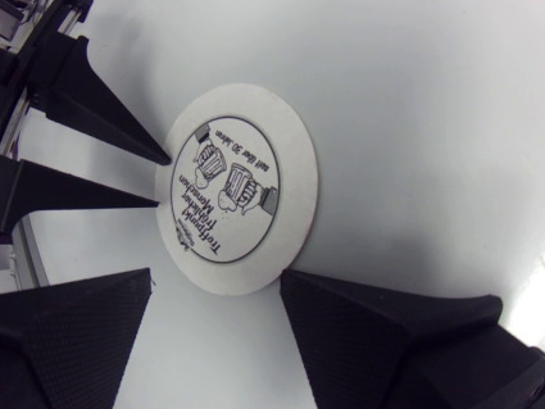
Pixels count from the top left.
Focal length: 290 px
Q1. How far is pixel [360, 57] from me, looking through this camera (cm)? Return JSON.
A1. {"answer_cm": 9.9}

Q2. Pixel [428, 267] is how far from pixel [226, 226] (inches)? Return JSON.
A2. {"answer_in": 3.5}

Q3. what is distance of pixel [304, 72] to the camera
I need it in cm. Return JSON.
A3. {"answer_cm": 11.2}

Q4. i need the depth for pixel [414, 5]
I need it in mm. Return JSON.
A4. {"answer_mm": 85}

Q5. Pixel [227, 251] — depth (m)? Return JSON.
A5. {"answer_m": 0.133}

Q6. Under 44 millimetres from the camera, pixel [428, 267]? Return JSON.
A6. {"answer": false}

